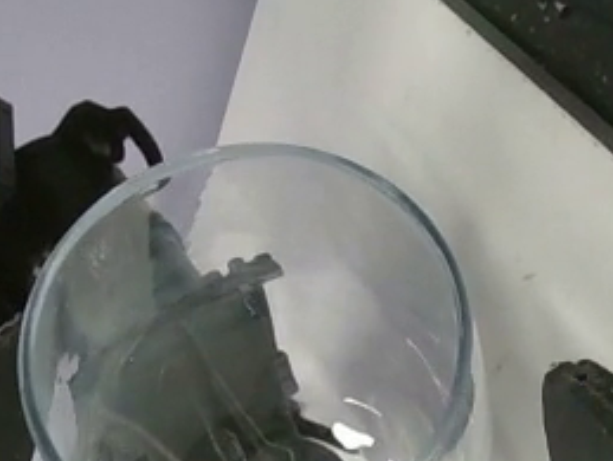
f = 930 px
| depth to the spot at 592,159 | 28.9 cm |
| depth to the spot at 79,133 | 36.6 cm |
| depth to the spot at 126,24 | 65.1 cm |
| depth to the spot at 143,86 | 67.6 cm |
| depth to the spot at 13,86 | 65.1 cm |
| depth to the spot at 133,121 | 38.2 cm |
